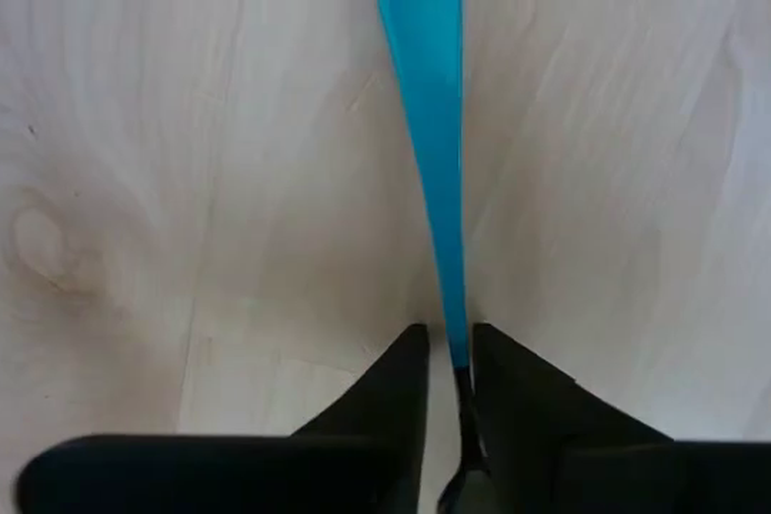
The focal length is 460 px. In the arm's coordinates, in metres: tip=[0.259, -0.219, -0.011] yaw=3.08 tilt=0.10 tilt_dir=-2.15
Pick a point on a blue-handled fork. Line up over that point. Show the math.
Blue-handled fork: pixel (431, 159)
Where the gripper would land: (447, 342)
Gap right in the picture ≈ -0.005 m
Gap up in the picture ≈ 0.043 m
Picture right, in the arm's axes = (cos(yaw), sin(yaw)) = (cos(3.08), sin(3.08)) = (-0.998, 0.062)
Picture up, in the arm's axes = (-sin(yaw), cos(yaw)) = (-0.062, -0.998)
Move = gap right × picture right + gap up × picture up = -0.005 × (-0.998, 0.062) + 0.043 × (-0.062, -0.998) = (0.002, -0.043) m
Target = tip + move = (0.259, -0.219) + (0.002, -0.043) = (0.261, -0.262) m
Distance to move = √(0.002² + (-0.043)²) = 0.043 m
Already lined up (within 0.02 m)? 0.043 ≥ 0.02, so no
